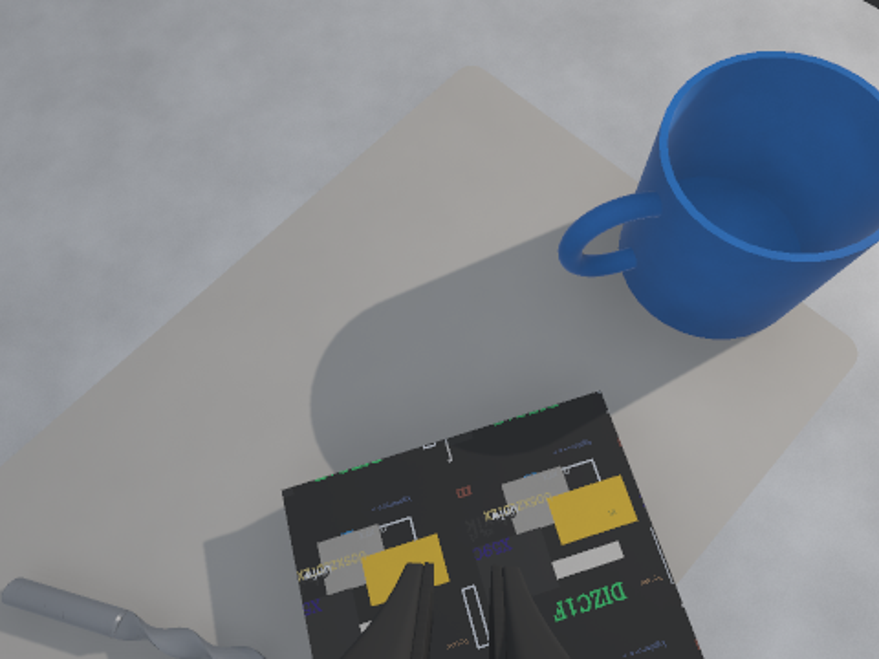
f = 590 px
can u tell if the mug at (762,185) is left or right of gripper Right.
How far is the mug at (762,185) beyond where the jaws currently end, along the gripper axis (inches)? About 7.5 inches.
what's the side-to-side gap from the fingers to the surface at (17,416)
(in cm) Left by 21.8 centimeters.
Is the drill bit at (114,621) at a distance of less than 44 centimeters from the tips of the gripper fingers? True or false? True.
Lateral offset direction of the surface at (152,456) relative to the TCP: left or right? Left.
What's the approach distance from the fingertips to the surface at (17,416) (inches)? About 6.1 inches.
